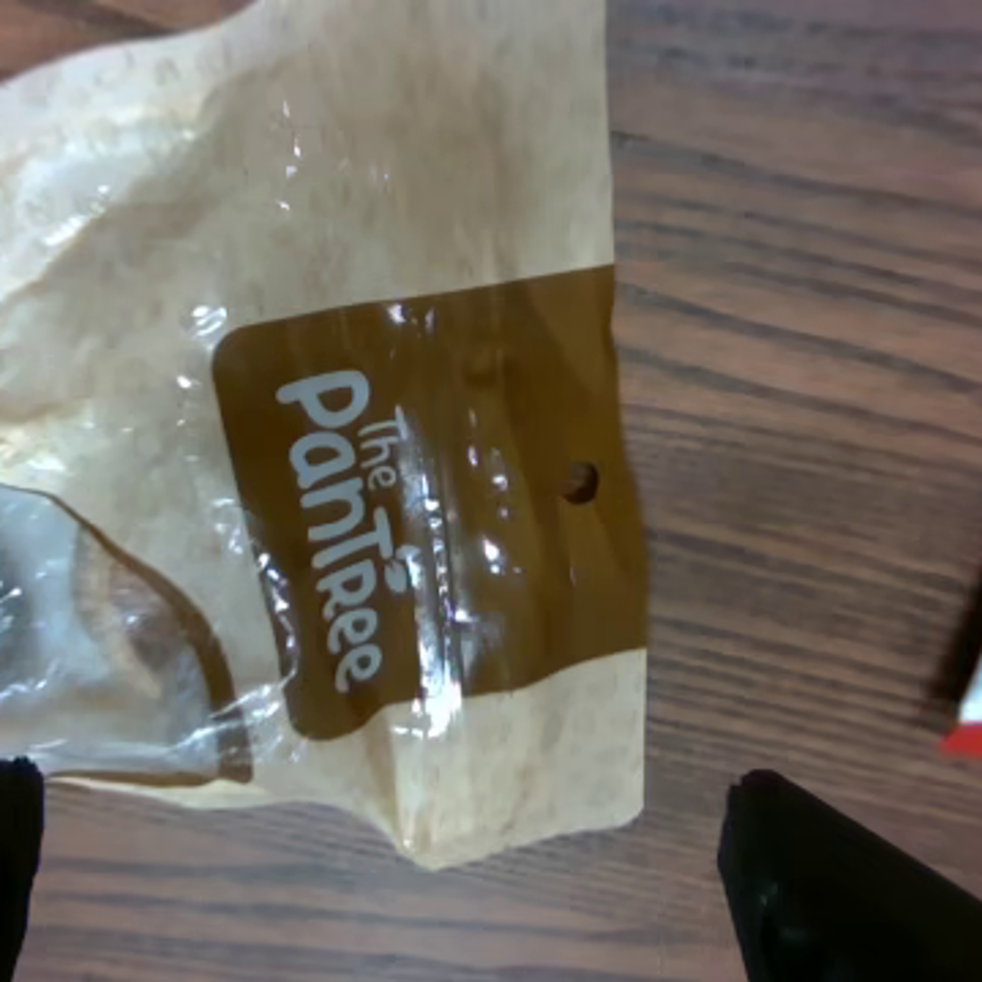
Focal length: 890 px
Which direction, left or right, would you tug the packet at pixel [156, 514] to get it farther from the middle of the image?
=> left
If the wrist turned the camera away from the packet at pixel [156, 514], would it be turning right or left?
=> right
